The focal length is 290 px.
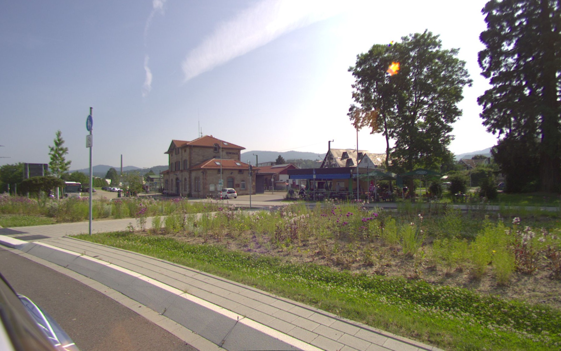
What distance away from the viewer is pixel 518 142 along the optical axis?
28595 millimetres

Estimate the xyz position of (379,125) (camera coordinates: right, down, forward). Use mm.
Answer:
(11366, -5254, 32229)

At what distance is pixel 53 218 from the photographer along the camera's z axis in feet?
39.9

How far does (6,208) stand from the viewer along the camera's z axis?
50.5ft

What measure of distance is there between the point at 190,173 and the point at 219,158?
18.4 feet

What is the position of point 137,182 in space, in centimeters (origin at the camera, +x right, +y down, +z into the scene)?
(-1174, 64, 2465)

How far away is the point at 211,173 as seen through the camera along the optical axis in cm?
4513

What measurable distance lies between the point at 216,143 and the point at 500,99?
40436 millimetres

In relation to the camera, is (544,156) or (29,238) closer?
(29,238)

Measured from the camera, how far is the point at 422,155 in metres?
25.1

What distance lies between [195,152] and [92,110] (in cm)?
4337

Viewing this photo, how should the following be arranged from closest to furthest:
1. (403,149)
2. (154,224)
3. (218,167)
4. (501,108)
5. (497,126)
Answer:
(154,224), (403,149), (501,108), (497,126), (218,167)

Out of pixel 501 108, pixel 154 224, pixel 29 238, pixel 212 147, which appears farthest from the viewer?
pixel 212 147

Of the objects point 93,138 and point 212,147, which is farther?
point 212,147

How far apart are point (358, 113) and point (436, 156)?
10477mm

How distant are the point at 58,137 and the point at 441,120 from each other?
37.2 metres

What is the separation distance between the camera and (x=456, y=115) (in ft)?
92.9

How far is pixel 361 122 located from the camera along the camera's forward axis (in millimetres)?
33173

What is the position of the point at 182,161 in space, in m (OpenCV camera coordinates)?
(-16.88, -2.35, 52.48)

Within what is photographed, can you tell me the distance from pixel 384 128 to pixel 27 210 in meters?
31.0

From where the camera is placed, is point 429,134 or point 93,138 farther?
point 429,134

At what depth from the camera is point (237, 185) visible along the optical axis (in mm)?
47480

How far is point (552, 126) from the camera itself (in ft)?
84.0
